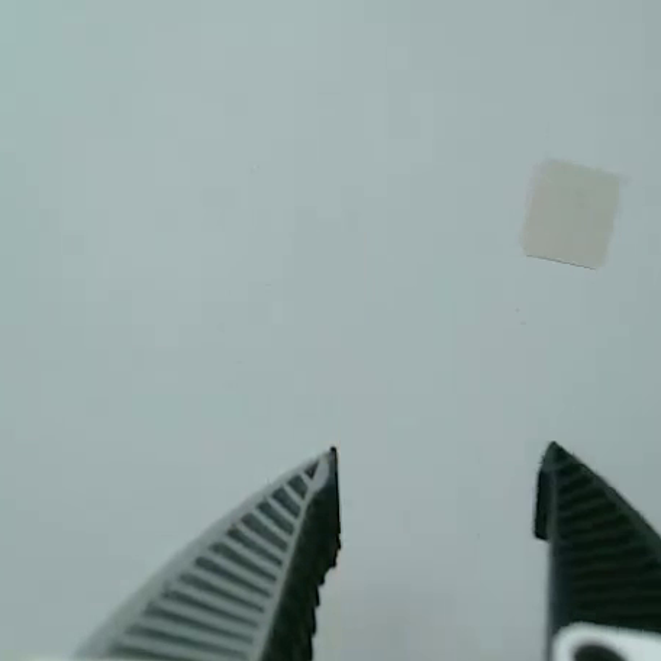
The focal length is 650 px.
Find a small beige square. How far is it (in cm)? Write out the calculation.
Position in the image: (570, 215)
Edge pixels: (560, 261), (579, 166)
Size in the image = √((579 − 560)² + (261 − 166)²) = 97 px
Real size ≈ 5.8 cm
Depth = focal length × real size / size in the image = 650 × 5.8 / 97 = 38.9 cm
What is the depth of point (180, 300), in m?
0.370
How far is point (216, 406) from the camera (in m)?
0.387
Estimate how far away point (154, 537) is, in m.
0.396
